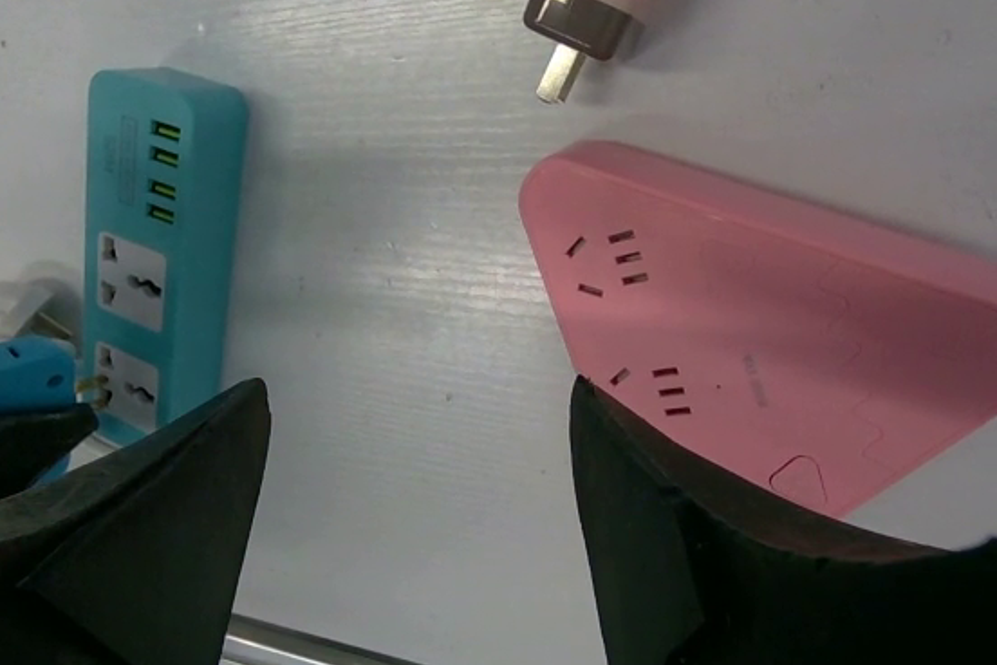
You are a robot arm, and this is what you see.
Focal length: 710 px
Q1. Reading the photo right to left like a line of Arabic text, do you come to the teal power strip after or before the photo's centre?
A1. After.

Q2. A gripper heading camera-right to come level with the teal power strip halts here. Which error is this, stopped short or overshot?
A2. Overshot.

